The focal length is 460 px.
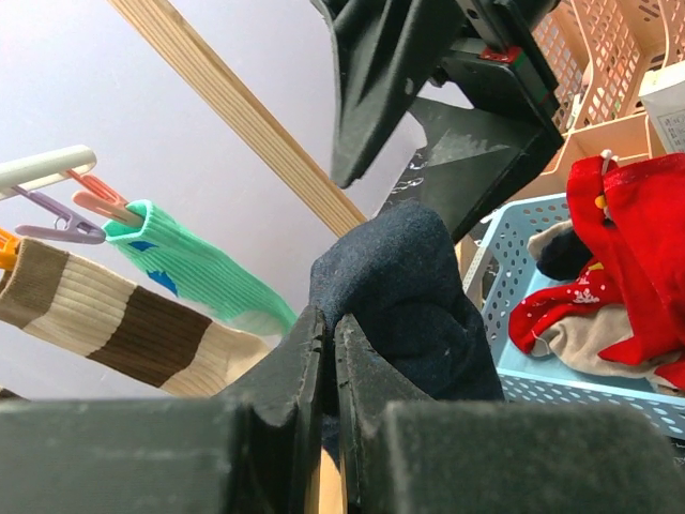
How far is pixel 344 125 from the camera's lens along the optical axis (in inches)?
7.29

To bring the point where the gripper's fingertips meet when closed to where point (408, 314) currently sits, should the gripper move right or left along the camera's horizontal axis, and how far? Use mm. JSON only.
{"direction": "right", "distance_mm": 25}

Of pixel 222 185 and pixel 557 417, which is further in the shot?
pixel 222 185

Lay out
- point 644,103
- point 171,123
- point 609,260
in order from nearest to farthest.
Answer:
point 609,260 < point 644,103 < point 171,123

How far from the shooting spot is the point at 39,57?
628 millimetres

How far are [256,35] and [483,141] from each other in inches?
27.40

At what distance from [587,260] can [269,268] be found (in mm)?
500

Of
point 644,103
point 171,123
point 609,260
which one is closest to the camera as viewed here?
point 609,260

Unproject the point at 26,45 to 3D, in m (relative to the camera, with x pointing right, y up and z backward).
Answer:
(-0.431, 0.288, -0.620)

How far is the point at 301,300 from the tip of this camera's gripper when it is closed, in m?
0.689

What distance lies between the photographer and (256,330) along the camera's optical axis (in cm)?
46.6

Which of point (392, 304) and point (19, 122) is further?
point (19, 122)

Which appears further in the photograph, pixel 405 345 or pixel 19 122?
pixel 19 122

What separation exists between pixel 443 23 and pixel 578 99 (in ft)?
1.983

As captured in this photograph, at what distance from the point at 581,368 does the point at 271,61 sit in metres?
0.691

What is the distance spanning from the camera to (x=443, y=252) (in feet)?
0.493

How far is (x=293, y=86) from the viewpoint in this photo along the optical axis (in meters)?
0.841

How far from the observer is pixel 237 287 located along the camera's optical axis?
41.9 cm

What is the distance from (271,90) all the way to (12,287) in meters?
0.633

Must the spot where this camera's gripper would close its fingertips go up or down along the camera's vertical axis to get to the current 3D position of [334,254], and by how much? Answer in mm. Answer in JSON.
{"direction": "up", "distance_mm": 20}

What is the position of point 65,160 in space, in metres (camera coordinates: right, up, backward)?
(-0.217, 0.076, -0.358)

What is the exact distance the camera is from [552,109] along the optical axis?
209mm

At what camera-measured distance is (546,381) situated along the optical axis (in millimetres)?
358

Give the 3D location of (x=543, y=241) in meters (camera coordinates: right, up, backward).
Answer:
(0.206, 0.016, -0.475)

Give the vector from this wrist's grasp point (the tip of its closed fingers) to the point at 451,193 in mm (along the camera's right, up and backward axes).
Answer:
(56, 50, -75)

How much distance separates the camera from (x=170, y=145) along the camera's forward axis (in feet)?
2.358

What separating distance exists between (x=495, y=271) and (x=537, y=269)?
0.070 meters
